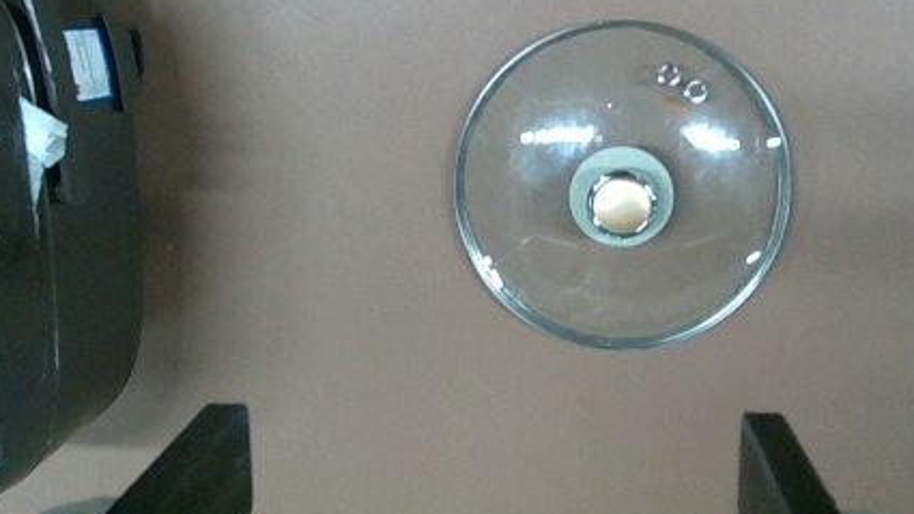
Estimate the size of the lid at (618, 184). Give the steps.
Real span ≈ 24.5 cm
Edges: (452, 184), (792, 184)
Span in the image = 792 - 452 = 340 px
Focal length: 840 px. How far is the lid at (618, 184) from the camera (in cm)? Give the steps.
Depth = focal length * real span / span in the image = 840 * 24.5 / 340 = 60.5 cm
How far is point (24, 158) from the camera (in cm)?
46.0
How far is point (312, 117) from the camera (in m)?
0.61
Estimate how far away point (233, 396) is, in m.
0.65
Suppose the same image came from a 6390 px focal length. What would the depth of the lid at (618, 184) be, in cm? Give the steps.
Depth = focal length * real span / span in the image = 6390 * 24.5 / 340 = 460.5 cm
